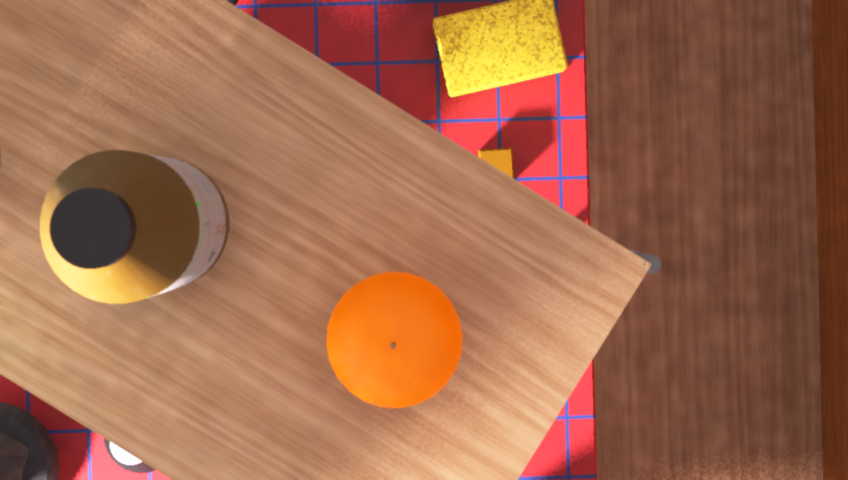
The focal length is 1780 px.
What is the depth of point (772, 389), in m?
2.24
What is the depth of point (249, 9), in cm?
144.5
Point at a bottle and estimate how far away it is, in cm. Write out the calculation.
Location: (132, 225)
Opposite edges: (134, 152), (134, 301)
Apparent size = 301 - 152 = 149 px
Actual size ≈ 5.9 cm
Depth = focal length * actual size / apparent size = 1780 * 5.9 / 149 = 70.5 cm
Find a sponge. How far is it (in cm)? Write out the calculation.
Location: (499, 45)
Opposite edges: (440, 58), (559, 31)
Apparent size = sqrt((559 - 440)^2 + (58 - 31)^2) = 122 px
Actual size ≈ 9.6 cm
Depth = focal length * actual size / apparent size = 1780 * 9.6 / 122 = 140.1 cm
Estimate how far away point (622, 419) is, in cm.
224.4
